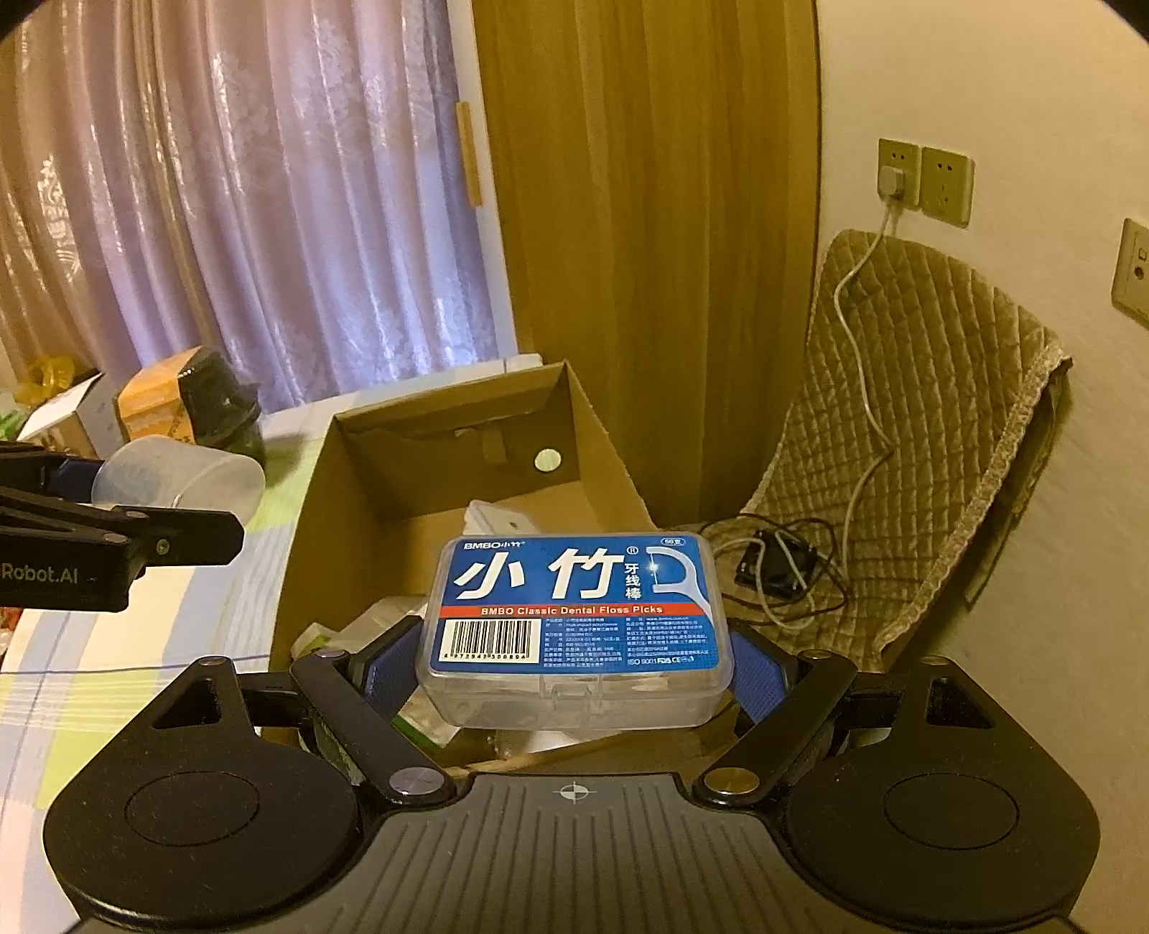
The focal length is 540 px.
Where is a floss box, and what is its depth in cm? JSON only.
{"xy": [579, 626], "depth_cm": 12.4}
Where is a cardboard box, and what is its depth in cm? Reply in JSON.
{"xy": [309, 547], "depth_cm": 32.1}
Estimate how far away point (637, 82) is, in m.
0.547
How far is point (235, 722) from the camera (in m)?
0.061
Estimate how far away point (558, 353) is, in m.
0.780
